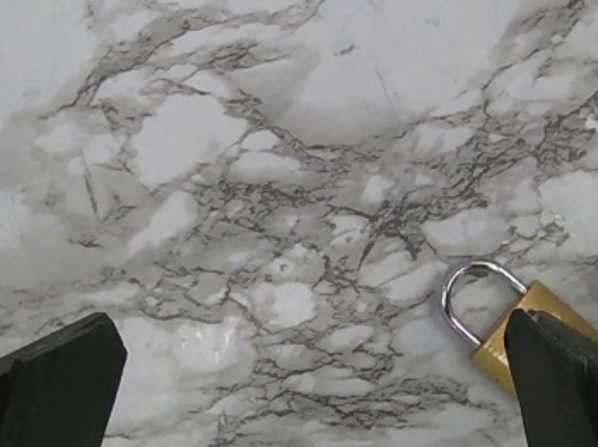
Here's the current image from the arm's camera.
Q: Along the gripper's pointing direction, would the smaller brass padlock at (535, 292) lie beyond a 19 centimetres advance? True or false?
A: false
Q: The smaller brass padlock at (535, 292) - right of the hand or not? True or false?
A: true
